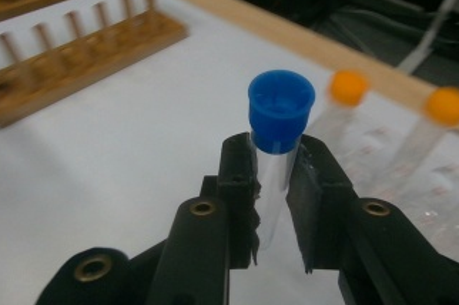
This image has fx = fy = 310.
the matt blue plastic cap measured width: 0.5 in
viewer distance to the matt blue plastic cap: 2.7 in
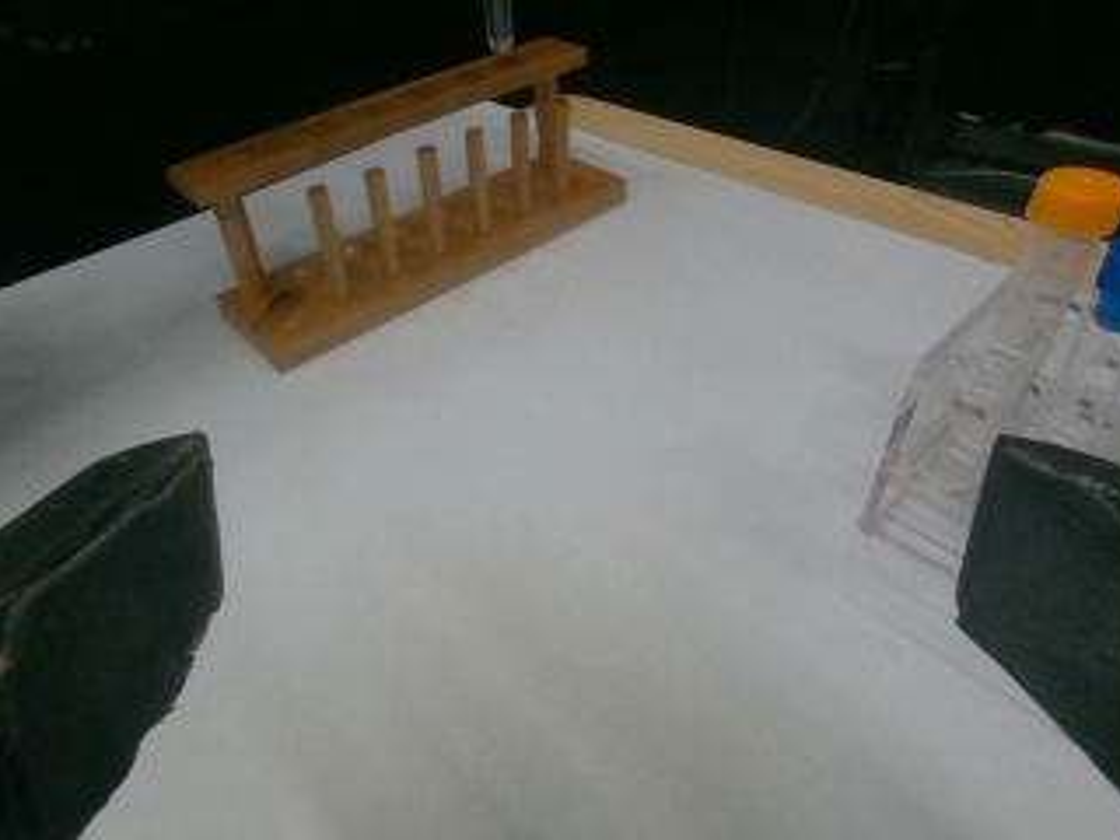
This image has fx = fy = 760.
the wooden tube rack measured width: 3.9 in
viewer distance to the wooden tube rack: 15.0 in
